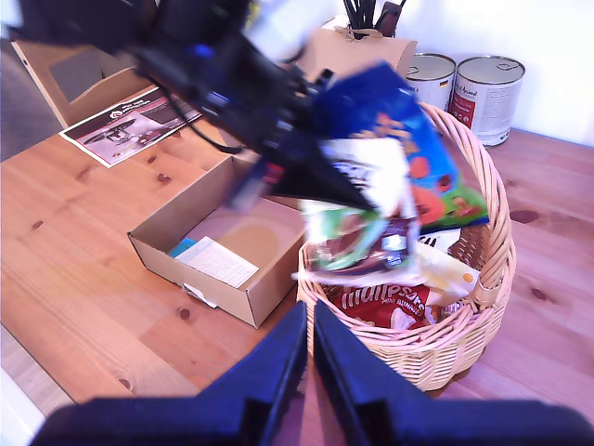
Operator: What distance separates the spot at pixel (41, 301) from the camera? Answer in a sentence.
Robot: The range from the camera to the spot at pixel (41, 301) is 55.7 centimetres.
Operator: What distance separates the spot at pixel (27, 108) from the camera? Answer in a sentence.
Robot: The range from the camera to the spot at pixel (27, 108) is 97.6 centimetres.
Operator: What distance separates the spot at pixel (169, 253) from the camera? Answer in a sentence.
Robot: The range from the camera to the spot at pixel (169, 253) is 59.7 centimetres.
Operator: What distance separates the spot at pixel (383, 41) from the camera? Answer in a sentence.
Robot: The range from the camera to the spot at pixel (383, 41) is 63.5 centimetres.
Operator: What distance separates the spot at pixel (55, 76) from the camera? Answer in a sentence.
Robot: The range from the camera to the spot at pixel (55, 76) is 91.0 centimetres.
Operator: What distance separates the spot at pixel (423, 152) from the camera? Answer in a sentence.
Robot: The range from the camera to the spot at pixel (423, 152) is 29.1 centimetres.
